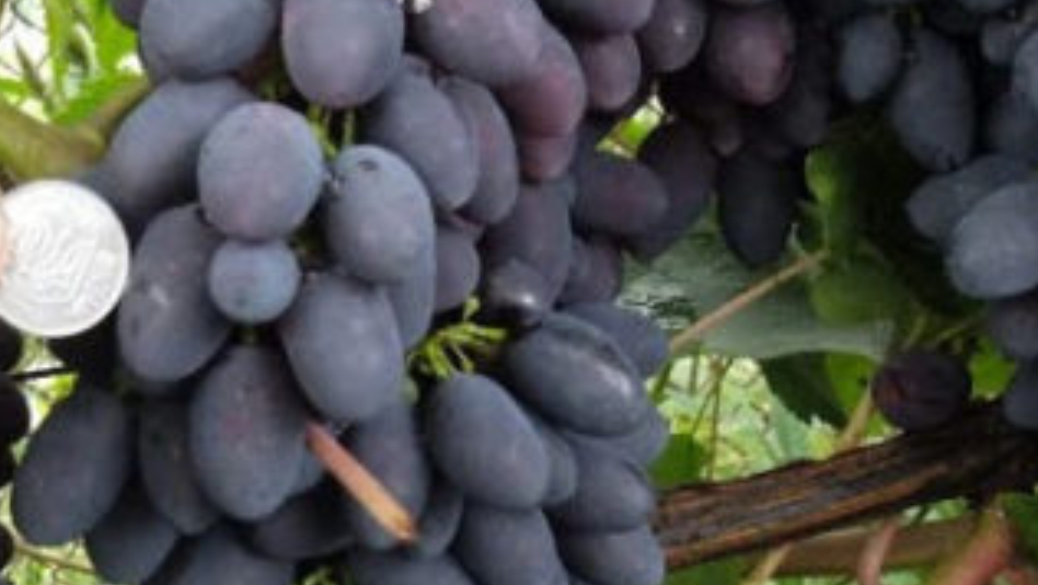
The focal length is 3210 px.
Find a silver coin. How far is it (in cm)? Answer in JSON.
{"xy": [57, 261], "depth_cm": 52.2}
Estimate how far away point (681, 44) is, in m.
0.597
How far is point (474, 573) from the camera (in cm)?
55.5
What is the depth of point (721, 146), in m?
0.632
